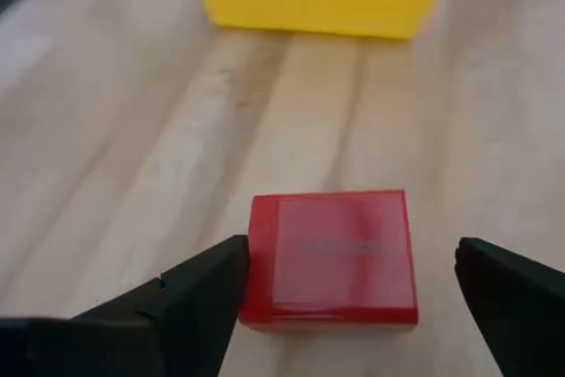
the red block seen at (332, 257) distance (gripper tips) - 1cm
